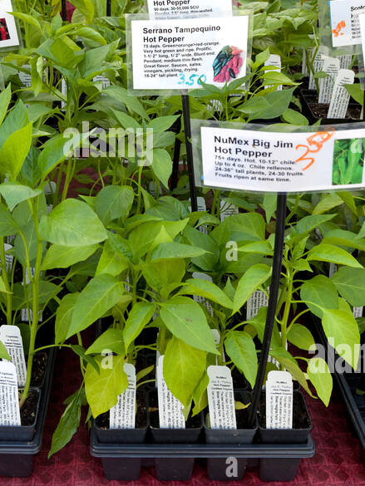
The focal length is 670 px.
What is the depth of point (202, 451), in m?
1.081
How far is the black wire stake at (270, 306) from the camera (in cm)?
94.1
